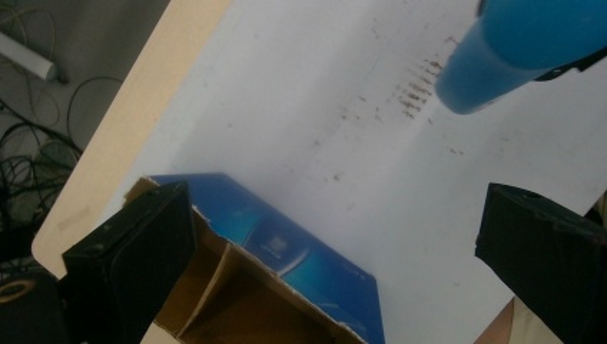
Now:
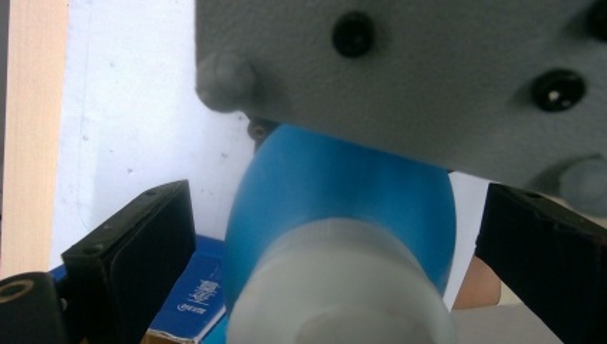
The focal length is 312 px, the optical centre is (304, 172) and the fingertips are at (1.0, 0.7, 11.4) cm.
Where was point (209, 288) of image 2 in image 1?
[281, 244]
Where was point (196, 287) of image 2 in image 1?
[272, 239]
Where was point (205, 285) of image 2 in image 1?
[277, 241]
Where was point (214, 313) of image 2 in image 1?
[286, 262]
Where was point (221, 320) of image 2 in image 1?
[294, 269]
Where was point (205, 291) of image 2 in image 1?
[278, 244]
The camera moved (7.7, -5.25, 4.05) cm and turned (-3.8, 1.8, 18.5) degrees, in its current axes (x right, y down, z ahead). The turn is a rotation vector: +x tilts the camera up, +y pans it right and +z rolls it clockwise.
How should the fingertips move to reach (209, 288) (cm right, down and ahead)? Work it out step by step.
In image 1: (281, 244)
Lens distortion: small
Without the rotation = (281, 244) rotated by (3.8, -1.8, -18.5) degrees = (292, 228)
Parallax in x = 292 - 209 = 83 px
Pixels from centre = 292 - 304 = -12 px
Depth = (focal length · move right - pixels from centre · move ahead) / parallax = (312 · 7.7 - (-12) · 4.05) / 83 = (2402.4 - (-48.6)) / 83 = 2451 / 83 = 29.5 cm
Right of the camera = (x - centre x) · depth / focal length = (209 - 304) · 29.5 / 312 = -9.0 cm
Down from the camera = (y - centre y) · depth / focal length = (288 - 172) · 29.5 / 312 = 11.0 cm
From the fingertips = (right, down, depth) - fingertips = (-9.0, 11.0, 29.5) - (1.0, 0.7, 11.4) = (-10.0, 10.3, 18.1) cm
Between the fingers? no
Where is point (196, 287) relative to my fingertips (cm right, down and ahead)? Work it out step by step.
In image 1: (272, 239)
Lens distortion: small
Without the rotation = (272, 239) rotated by (3.8, -1.8, -18.5) degrees = (282, 226)
Parallax in x = 282 - 196 = 86 px
Pixels from centre = 282 - 304 = -22 px
Depth = (focal length · move right - pixels from centre · move ahead) / parallax = (312 · 7.7 - (-22) · 4.05) / 86 = (2402.4 - (-89.1)) / 86 = 2491.5 / 86 = 29.0 cm
Right of the camera = (x - centre x) · depth / focal length = (196 - 304) · 29.0 / 312 = -10.0 cm
Down from the camera = (y - centre y) · depth / focal length = (287 - 172) · 29.0 / 312 = 10.7 cm
From the fingertips = (right, down, depth) - fingertips = (-10.0, 10.7, 29.0) - (1.0, 0.7, 11.4) = (-11.0, 10.0, 17.6) cm
Between the fingers? no
